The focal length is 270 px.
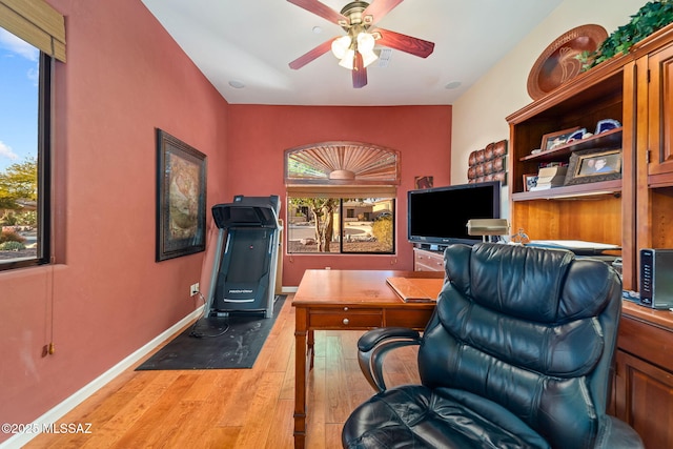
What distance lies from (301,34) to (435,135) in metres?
2.55

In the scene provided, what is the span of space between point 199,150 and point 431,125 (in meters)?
3.39

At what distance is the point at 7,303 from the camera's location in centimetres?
135

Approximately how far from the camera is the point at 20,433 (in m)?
1.42

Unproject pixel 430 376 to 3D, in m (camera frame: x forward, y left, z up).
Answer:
(1.23, -0.43, -0.70)

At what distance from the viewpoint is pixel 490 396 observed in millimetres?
1083

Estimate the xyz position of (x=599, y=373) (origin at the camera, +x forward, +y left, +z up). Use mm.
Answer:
(877, -866, -491)

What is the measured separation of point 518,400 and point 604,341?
36 centimetres

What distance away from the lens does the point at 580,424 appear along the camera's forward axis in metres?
0.86

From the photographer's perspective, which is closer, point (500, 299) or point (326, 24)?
point (500, 299)

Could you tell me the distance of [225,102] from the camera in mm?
4074

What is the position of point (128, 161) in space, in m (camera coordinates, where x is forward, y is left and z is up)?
(2.17, 1.69, 0.51)

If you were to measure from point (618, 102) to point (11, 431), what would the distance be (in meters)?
3.86

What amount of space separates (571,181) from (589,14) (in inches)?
57.8

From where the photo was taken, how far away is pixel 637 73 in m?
1.26

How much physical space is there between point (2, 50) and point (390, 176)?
3.90m

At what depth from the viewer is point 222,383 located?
2004 millimetres

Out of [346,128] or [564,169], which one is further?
[346,128]

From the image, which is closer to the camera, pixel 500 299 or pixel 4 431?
pixel 500 299

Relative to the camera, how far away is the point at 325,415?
170 centimetres

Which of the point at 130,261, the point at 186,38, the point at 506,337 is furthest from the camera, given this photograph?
the point at 186,38

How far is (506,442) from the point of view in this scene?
0.92 metres

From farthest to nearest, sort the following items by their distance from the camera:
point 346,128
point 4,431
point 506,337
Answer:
point 346,128
point 4,431
point 506,337
